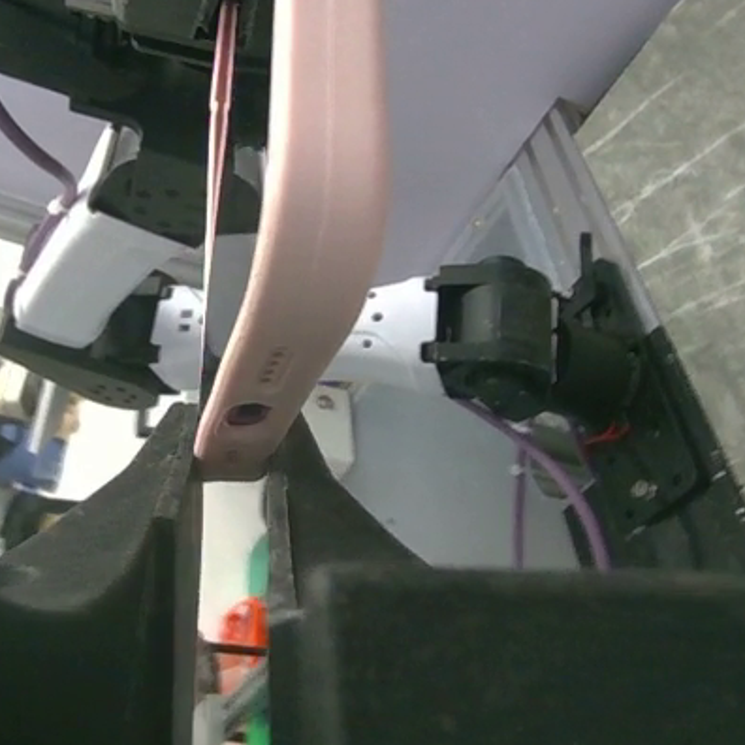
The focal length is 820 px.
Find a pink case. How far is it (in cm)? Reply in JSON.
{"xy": [326, 175], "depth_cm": 7.4}
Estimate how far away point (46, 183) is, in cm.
78.5
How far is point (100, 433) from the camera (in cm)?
300.5
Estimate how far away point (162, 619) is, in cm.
8.6
